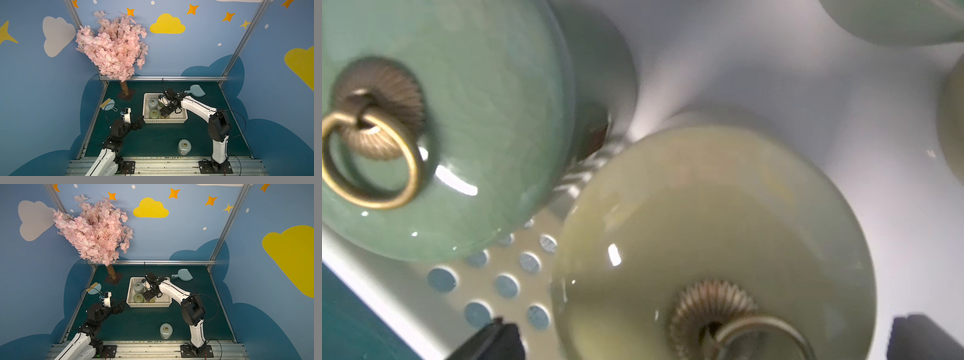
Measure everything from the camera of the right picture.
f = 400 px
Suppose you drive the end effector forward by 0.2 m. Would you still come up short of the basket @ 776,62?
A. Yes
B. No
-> B
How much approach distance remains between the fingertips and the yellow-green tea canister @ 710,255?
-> 6 mm
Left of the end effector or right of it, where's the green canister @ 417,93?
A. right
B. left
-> B
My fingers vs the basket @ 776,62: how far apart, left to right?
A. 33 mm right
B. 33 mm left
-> A
